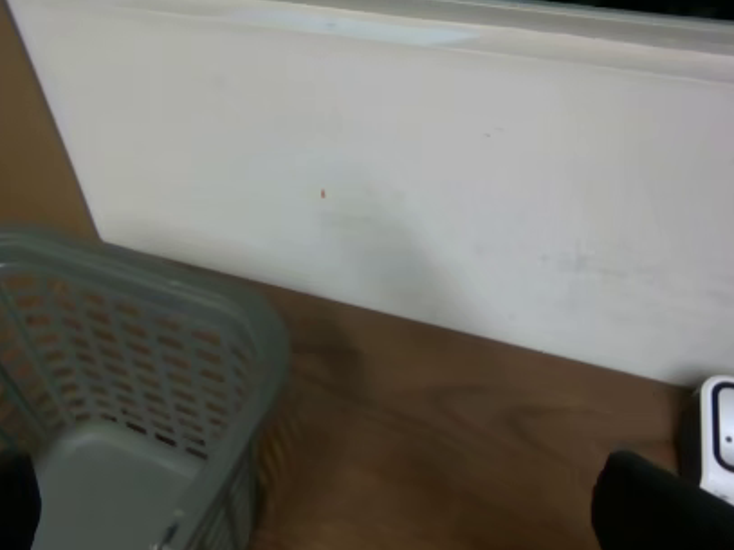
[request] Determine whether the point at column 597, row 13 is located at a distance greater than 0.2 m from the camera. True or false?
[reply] True
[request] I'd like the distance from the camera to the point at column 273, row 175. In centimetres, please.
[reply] It's 65.5 cm away.
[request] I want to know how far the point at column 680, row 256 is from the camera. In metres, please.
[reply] I'd estimate 0.584 m.
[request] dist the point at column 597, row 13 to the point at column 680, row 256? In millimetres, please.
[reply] approx 242 mm
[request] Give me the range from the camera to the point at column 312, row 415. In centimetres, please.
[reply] Roughly 65.3 cm from the viewpoint.
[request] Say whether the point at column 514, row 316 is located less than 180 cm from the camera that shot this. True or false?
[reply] True
